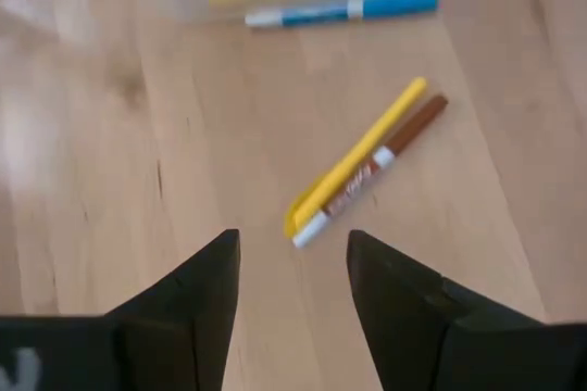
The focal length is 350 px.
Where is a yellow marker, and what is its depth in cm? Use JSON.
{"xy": [310, 201], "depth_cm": 24.5}
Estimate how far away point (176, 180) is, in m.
0.294
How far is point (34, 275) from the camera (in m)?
0.342
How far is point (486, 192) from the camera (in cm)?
21.7
